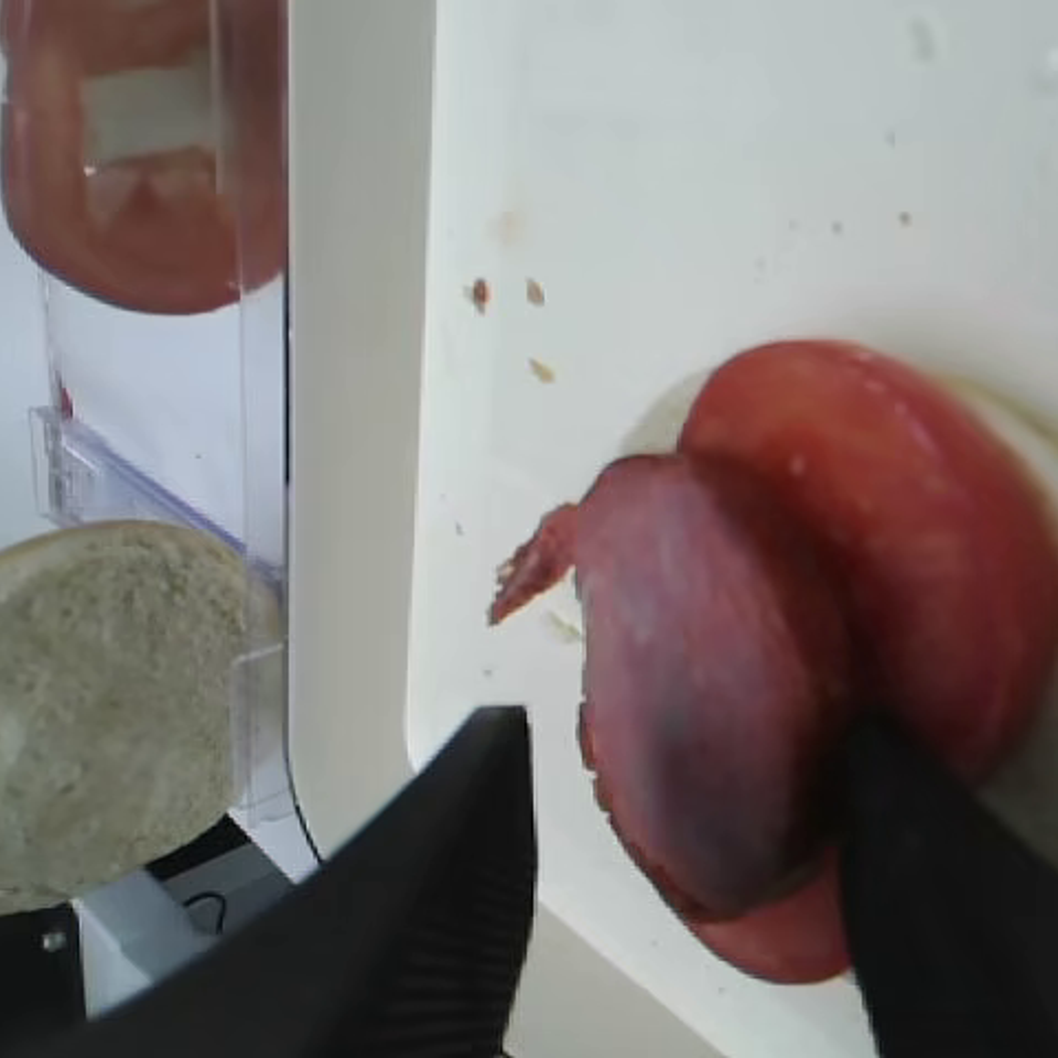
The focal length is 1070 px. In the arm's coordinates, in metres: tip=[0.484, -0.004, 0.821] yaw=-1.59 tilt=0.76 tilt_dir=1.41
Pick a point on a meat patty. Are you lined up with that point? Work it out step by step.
Meat patty: at (697, 686)
Going straight down, the gripper lands at: (703, 784)
Error right in the image ≈ -0.001 m
Error up in the image ≈ 0.011 m
Image right, in the arm's axes = (cos(yaw), sin(yaw)) = (cos(-1.59), sin(-1.59)) = (-0.019, -1.000)
Image up, in the arm's axes = (-sin(yaw), cos(yaw)) = (1.000, -0.019)
Move = error right × image right + error up × image up = -0.001 × (-0.019, -1.000) + 0.011 × (1.000, -0.019) = (0.011, 0.001) m
Target = tip + move = (0.484, -0.004) + (0.011, 0.001) = (0.495, -0.003) m
Length of the move = √(0.011² + 0.001²) = 0.011 m
Lined up (within 0.02 m)? 0.011 < 0.02, so yes
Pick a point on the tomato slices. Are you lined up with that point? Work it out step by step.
Tomato slices: at (937, 554)
Going straight down, the gripper lands at: (703, 784)
Error right in the image ≈ 0.015 m
Error up in the image ≈ 0.026 m
Image right, in the arm's axes = (cos(yaw), sin(yaw)) = (cos(-1.59), sin(-1.59)) = (-0.019, -1.000)
Image up, in the arm's axes = (-sin(yaw), cos(yaw)) = (1.000, -0.019)
Move = error right × image right + error up × image up = 0.015 × (-0.019, -1.000) + 0.026 × (1.000, -0.019) = (0.026, -0.015) m
Target = tip + move = (0.484, -0.004) + (0.026, -0.015) = (0.510, -0.019) m
Length of the move = √(0.026² + (-0.015)²) = 0.030 m
Lined up (within 0.02 m)? 0.030 ≥ 0.02, so no
